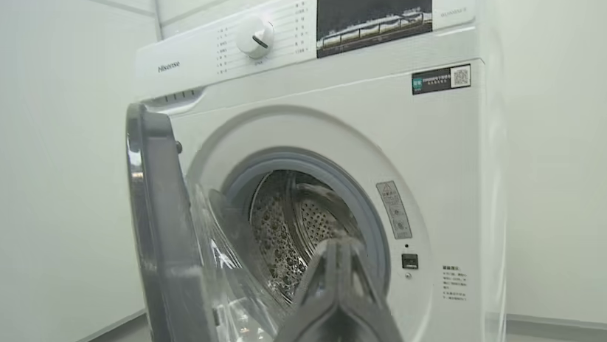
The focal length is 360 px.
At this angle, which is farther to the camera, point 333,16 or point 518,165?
point 518,165

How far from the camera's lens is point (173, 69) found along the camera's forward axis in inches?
24.87

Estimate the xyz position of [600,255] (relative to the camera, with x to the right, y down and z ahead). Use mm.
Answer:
(746, 211, 819)

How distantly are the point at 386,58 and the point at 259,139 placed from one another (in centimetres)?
22.5

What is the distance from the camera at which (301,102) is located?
0.490 meters

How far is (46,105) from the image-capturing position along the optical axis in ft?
3.781

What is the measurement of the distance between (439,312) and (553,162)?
653mm

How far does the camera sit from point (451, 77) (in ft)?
1.270

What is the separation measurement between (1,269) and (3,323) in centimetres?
15.3

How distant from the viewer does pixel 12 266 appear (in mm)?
1068

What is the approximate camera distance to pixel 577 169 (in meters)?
0.827

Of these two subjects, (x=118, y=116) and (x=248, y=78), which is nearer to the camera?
(x=248, y=78)

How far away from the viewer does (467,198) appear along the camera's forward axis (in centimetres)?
39.4

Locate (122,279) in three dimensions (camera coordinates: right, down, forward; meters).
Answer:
(-0.639, 0.388, 1.321)

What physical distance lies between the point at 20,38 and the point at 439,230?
4.112ft

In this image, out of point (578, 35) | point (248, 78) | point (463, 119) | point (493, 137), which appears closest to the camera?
point (463, 119)

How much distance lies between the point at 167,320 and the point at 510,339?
105.6 cm

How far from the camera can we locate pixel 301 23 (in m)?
0.485

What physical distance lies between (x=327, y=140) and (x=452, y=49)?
0.189 meters

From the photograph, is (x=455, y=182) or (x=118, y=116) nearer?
(x=455, y=182)

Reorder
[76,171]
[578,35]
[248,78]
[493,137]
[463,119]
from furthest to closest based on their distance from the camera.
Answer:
[76,171], [578,35], [248,78], [493,137], [463,119]

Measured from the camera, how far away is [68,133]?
3.938ft

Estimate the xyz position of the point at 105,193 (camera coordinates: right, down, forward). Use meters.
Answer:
(-0.666, 0.079, 1.286)
